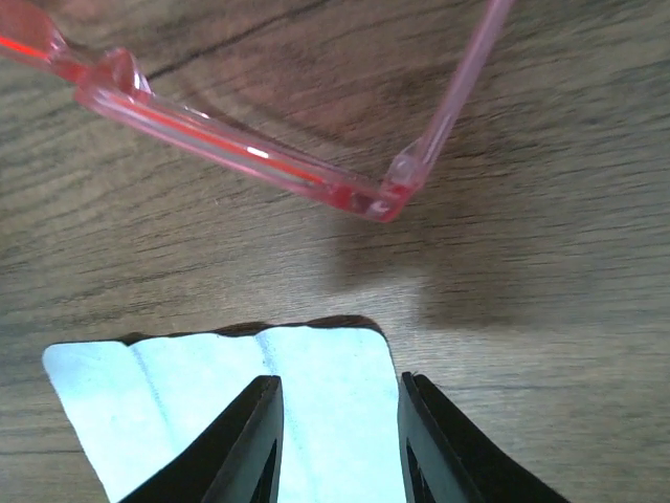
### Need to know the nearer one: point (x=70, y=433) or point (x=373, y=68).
Of point (x=70, y=433) and point (x=373, y=68), the camera is closer to point (x=373, y=68).

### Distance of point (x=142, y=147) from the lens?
The distance from the camera to point (x=142, y=147) is 11.4 cm.

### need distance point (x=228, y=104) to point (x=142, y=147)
Measured point to point, point (x=228, y=104) and point (x=142, y=147) are 3.0 cm apart.

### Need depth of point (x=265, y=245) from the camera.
Looking through the camera, point (x=265, y=245) is about 11.5 cm away.

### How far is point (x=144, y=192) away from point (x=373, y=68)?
The vector from point (x=144, y=192) to point (x=373, y=68) has a length of 7.4 cm.

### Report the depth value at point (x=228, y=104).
Judging by eye, point (x=228, y=104) is 10.3 cm from the camera.

